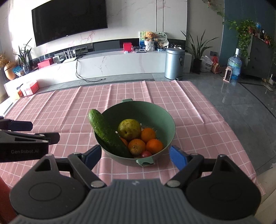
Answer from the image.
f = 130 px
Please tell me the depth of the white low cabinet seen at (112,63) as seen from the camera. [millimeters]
About 1620 mm

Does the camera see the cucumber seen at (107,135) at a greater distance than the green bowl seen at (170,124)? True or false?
False

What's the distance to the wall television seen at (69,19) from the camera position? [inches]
About 47.4 in

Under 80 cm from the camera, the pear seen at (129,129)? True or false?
True

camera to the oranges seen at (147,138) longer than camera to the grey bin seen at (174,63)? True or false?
False

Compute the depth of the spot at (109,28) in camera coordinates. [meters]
About 1.492 m

